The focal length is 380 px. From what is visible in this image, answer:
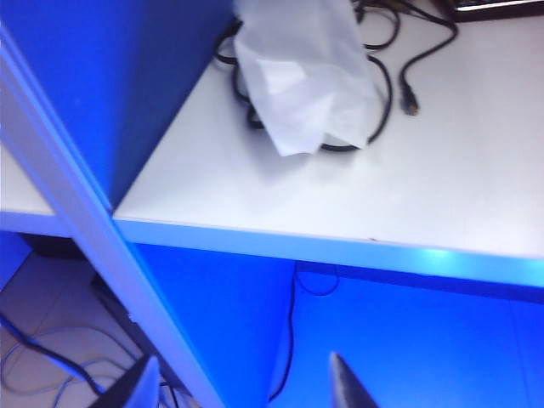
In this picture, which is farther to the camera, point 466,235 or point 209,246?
point 209,246

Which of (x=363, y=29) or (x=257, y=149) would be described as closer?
(x=257, y=149)

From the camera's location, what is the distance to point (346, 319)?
32.50 inches

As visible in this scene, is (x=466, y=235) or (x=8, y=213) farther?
(x=8, y=213)

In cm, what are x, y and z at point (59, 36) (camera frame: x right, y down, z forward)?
(-11.3, -8.7, 20.0)

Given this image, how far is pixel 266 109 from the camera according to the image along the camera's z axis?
25.6 centimetres

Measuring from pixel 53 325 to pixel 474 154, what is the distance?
109.2 centimetres

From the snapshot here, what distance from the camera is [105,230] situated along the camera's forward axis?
0.252 meters

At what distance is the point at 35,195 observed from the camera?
0.267 meters

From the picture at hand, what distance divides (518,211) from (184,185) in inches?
8.41

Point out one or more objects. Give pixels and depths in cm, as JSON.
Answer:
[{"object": "white desk", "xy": [443, 171], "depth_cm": 25.8}, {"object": "crumpled white plastic bag", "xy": [301, 72], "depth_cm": 31.0}]

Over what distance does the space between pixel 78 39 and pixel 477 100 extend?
28.8 centimetres

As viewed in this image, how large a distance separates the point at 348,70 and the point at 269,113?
0.316ft

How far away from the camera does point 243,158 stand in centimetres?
28.7

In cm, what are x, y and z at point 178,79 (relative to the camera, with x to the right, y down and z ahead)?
(-8.6, -10.8, 33.2)

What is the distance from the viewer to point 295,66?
12.44 inches

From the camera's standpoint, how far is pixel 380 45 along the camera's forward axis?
1.280ft

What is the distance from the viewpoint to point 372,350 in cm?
77.4
